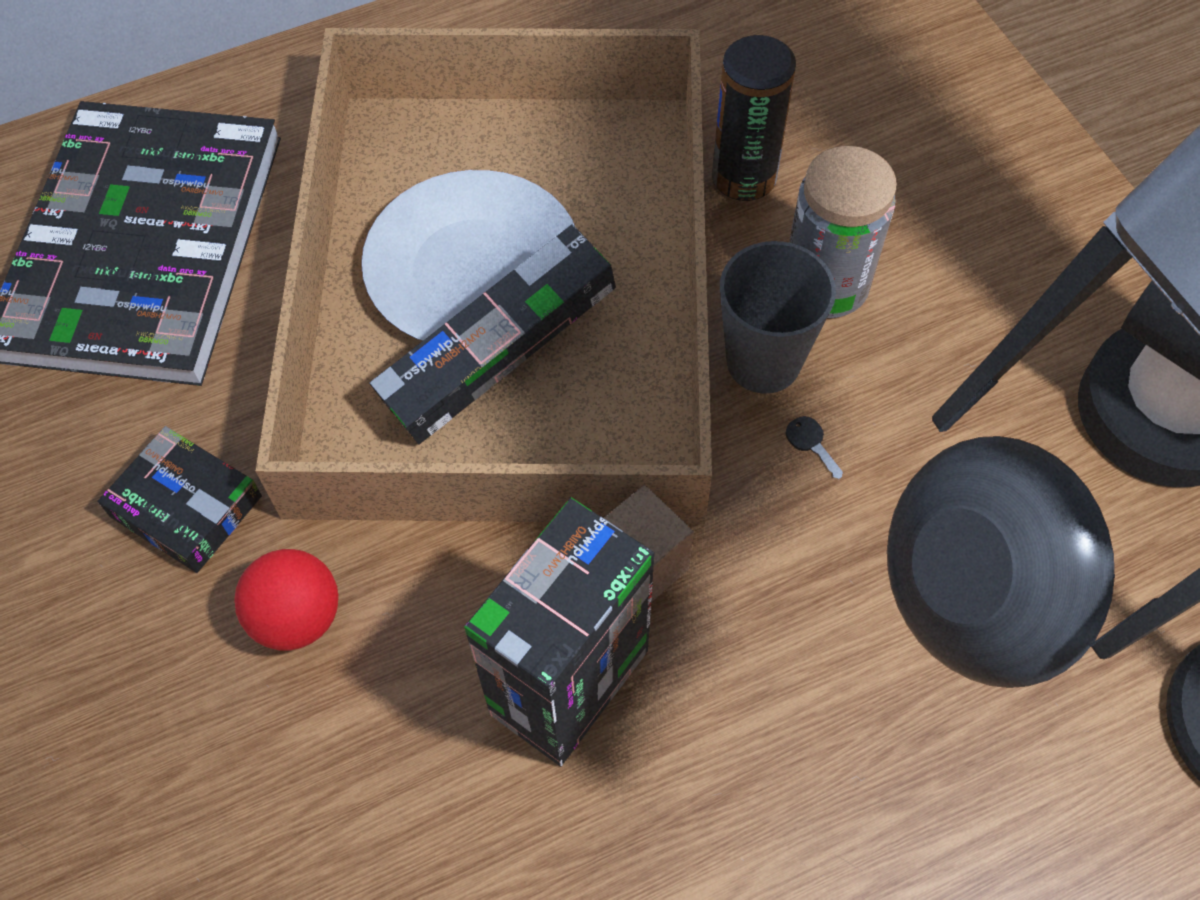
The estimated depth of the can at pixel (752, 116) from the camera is 96.0 centimetres.
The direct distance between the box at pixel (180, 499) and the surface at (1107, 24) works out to 167.6 centimetres.
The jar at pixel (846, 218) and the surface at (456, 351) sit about 28.5 centimetres from each other.
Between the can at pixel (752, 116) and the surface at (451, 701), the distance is 47.4 centimetres.
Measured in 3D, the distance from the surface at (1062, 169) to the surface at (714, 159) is 28.8 centimetres.
